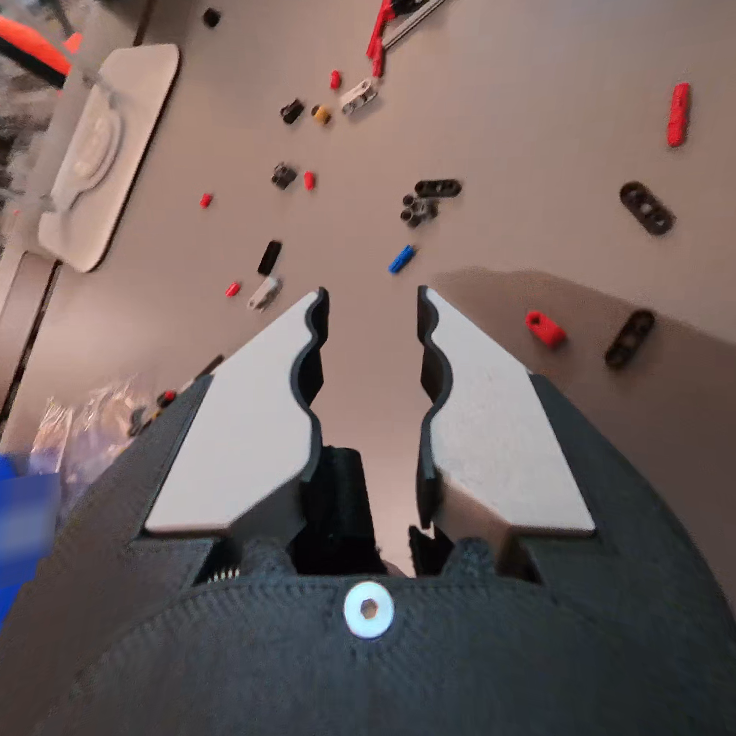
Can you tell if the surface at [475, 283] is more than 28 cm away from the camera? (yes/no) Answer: no
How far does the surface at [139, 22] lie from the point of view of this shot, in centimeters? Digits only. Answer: 39.3
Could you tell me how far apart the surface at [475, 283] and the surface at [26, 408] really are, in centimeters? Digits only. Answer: 44.7
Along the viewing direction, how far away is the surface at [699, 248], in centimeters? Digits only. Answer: 13.7
